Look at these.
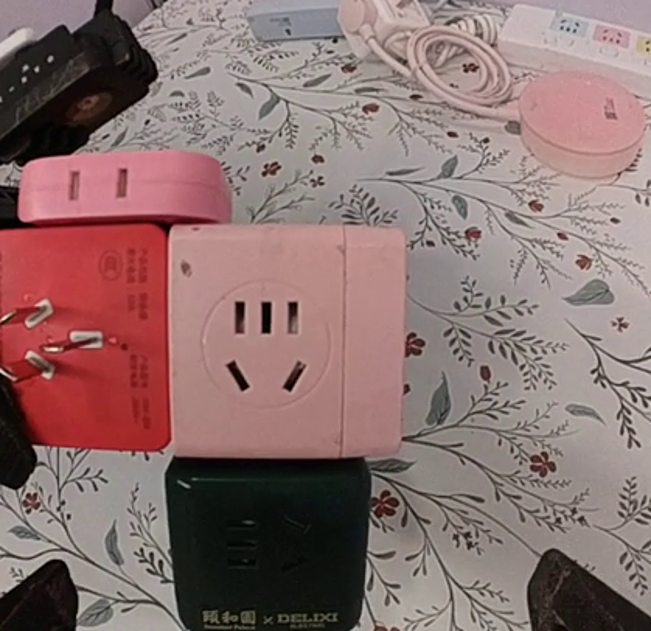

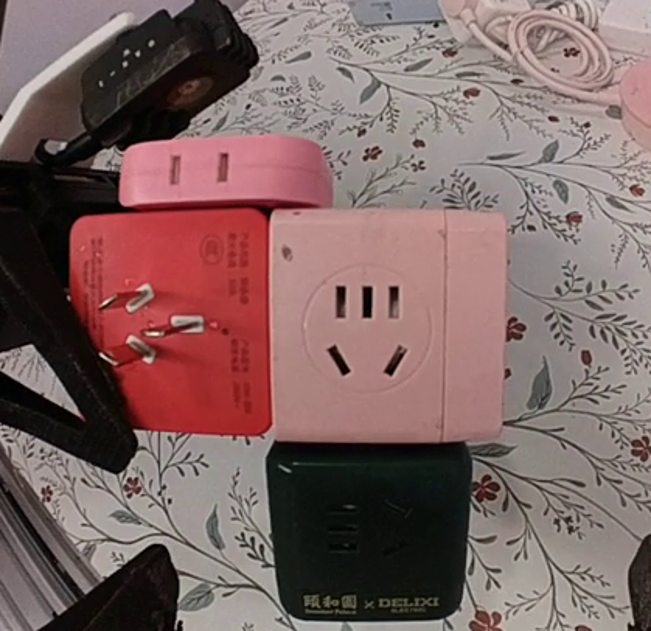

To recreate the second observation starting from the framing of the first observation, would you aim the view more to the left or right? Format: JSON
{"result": "left"}

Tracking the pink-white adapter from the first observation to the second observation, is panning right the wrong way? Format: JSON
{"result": "no"}

